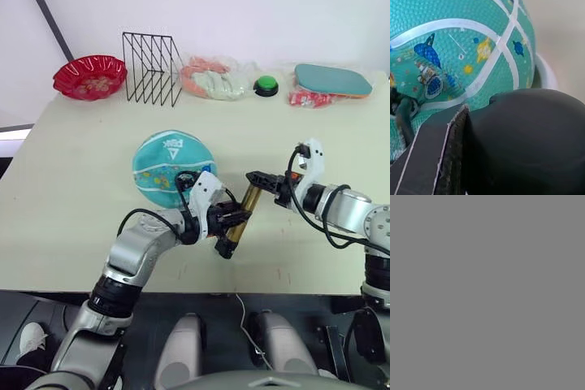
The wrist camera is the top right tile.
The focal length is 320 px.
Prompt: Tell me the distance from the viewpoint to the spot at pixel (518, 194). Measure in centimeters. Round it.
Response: ~7 centimeters

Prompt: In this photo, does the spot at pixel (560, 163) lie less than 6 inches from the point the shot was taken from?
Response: Yes

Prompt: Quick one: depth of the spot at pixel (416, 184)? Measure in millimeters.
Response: ~62 millimeters

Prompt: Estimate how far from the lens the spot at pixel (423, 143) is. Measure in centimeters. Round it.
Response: ~7 centimeters

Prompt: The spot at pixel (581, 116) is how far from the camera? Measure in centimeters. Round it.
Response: ~8 centimeters

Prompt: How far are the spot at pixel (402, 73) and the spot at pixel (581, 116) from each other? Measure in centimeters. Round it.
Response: ~14 centimeters

